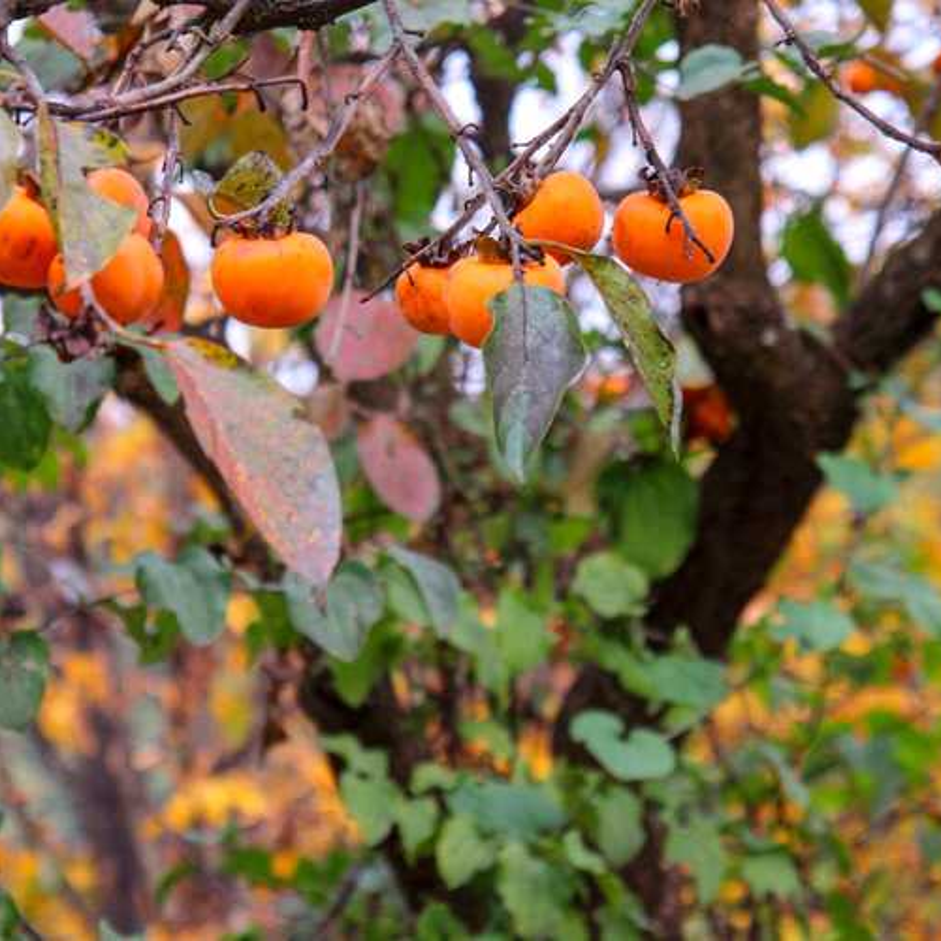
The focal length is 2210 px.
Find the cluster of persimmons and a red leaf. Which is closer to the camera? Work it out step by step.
Cluster of persimmons: at (567, 230), depth ≈ 106.1 cm
Red leaf: at (264, 454), depth ≈ 94.0 cm
Depths: 94.0 < 106.1
Closer: red leaf
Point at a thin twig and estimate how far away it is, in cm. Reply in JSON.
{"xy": [320, 147], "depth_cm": 104.6}
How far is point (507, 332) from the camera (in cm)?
97.6
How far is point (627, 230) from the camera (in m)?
1.089
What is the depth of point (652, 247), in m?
1.082
